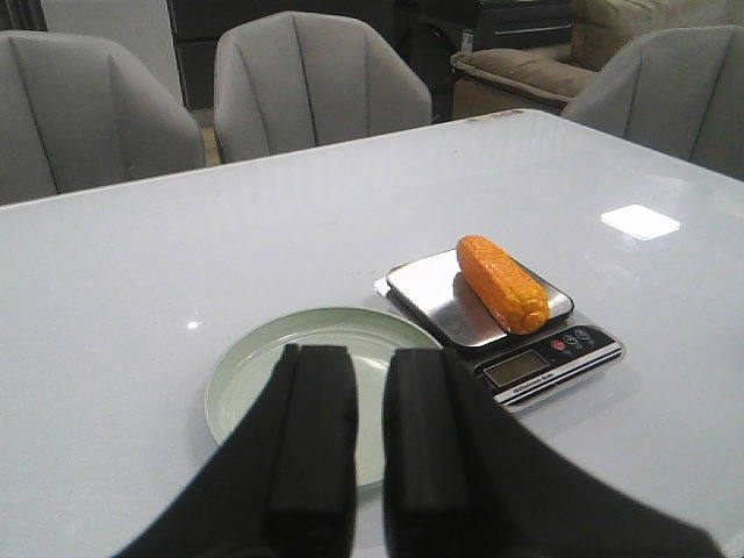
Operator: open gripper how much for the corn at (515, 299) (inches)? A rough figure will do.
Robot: 2 in, roughly.
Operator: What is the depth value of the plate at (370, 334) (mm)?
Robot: Looks like 525 mm.
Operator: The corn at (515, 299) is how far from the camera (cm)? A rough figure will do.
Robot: 47 cm from the camera.
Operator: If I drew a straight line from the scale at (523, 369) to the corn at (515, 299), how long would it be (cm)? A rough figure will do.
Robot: About 6 cm, straight-line.
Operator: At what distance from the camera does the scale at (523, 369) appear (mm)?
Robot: Roughly 473 mm.
